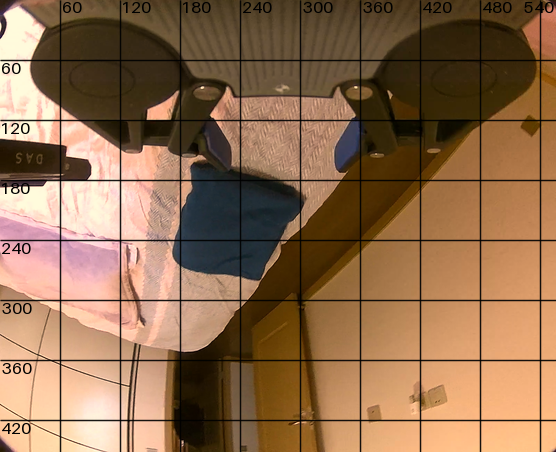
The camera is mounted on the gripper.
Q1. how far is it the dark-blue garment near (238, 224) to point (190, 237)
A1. 11.8 centimeters

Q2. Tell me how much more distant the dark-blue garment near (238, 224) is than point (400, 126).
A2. 46.9 centimeters

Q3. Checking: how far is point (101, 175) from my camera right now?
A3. 49.8 centimeters

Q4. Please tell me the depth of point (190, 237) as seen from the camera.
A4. 56.5 centimeters

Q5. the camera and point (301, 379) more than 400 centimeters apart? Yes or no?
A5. No

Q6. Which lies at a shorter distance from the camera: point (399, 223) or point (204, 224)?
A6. Point (204, 224)

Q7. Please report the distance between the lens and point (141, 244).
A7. 65.5 centimeters

